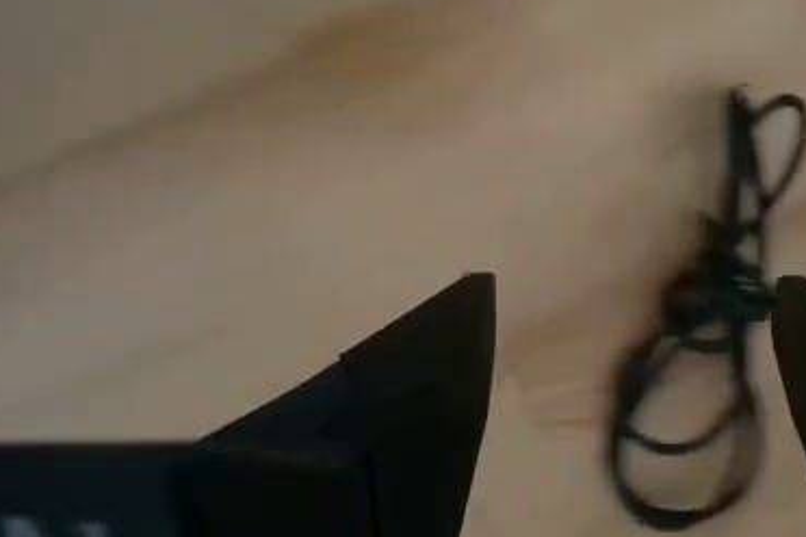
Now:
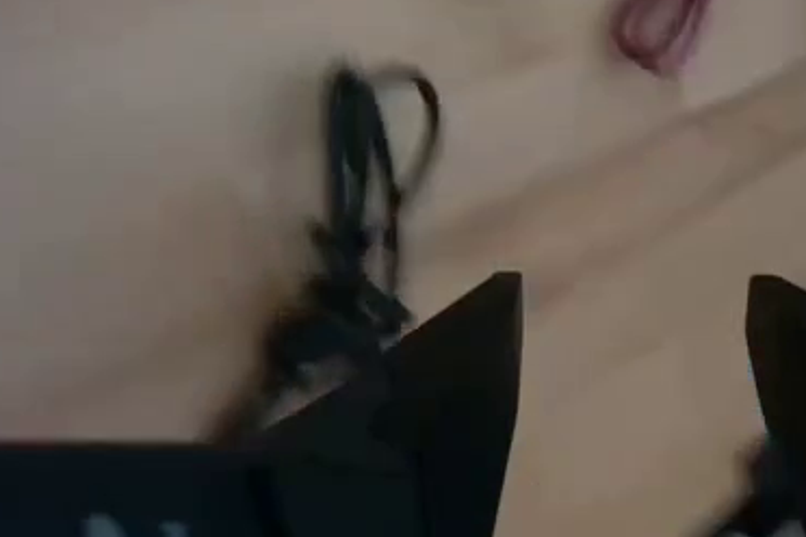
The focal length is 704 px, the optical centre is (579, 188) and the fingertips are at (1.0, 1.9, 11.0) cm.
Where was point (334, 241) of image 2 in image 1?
[721, 232]
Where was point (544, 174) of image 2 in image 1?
out of view
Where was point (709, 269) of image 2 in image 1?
out of view
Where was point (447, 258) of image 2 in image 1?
[802, 230]
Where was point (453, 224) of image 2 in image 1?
out of view
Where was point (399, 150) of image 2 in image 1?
[770, 162]
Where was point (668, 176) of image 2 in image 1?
out of view
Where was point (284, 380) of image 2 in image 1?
[676, 331]
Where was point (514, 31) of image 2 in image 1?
out of view
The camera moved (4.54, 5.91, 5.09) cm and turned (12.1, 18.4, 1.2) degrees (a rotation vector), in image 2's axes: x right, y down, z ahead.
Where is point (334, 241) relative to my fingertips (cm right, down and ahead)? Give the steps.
Same point in image 1: (721, 232)
Lens distortion: small
With the camera's turn undone = (721, 232) rotated by (-12.1, -18.4, -1.2) degrees = (495, 385)
Shift in x = 495 − 334 = 161 px
Pixels from centre = 495 − 579 = -84 px
Depth = (focal length × move right − pixels from centre × move ahead) ÷ shift = (704 × 4.54 − (-84) × 5.09) ÷ 161 = (3196.16 − (-427.56)) ÷ 161 = 3623.72 ÷ 161 = 22.5 cm
Right of the camera = (x − centre x) × depth ÷ focal length = (334 − 579) × 22.5 ÷ 704 = -7.8 cm
Down from the camera = (y − centre y) × depth ÷ focal length = (241 − 188) × 22.5 ÷ 704 = 1.7 cm
Offset = (right, down, depth) − fingertips = (-7.8, 1.7, 22.5) − (1.0, 1.9, 11.0) = (-8.8, -0.2, 11.5) cm
If I closed now, would that point be between the fingertips? no
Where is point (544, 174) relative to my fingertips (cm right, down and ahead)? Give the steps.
Same point in image 1: out of view, so can't triangulate
Depth ≈ 28.6 cm
Right of the camera = (x − centre x) × depth ÷ focal length = (544 − 579) × 28.6 ÷ 704 = -1.4 cm
Down from the camera = (y − centre y) × depth ÷ focal length = (174 − 188) × 28.6 ÷ 704 = -0.6 cm
Offset = (right, down, depth) − fingertips = (-1.4, -0.6, 28.6) − (1.0, 1.9, 11.0) = (-2.4, -2.5, 17.6) cm
If I closed now, would that point be between the fingertips? no
